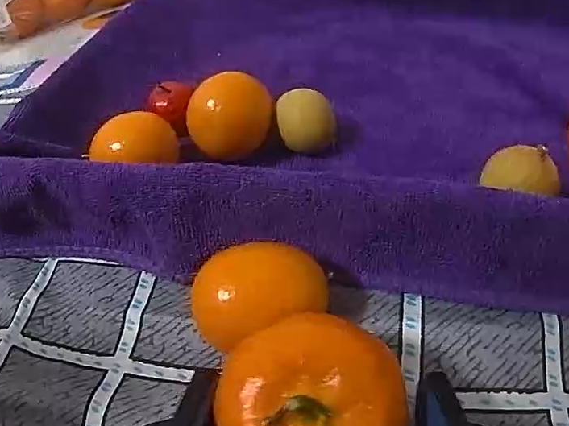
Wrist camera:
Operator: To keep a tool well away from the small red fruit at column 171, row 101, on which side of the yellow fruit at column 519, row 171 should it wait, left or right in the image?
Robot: Right
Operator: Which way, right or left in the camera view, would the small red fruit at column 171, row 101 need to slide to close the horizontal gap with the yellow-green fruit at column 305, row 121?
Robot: Right
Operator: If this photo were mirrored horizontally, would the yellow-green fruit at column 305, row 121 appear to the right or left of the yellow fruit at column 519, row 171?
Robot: Right
